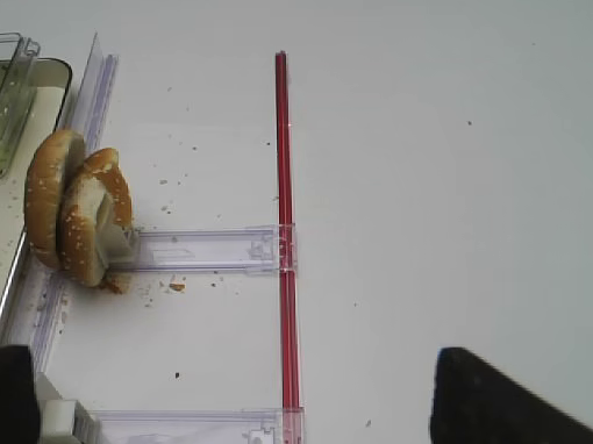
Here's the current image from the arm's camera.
Where would you grab the torn seeded bun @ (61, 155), its right or left side, to pull it out toward the nearest side edge of the image? Left.
Suppose two grippers wait at opposite side edges of the image. Which one, left or right, has the shorter reach to the torn seeded bun? Left.
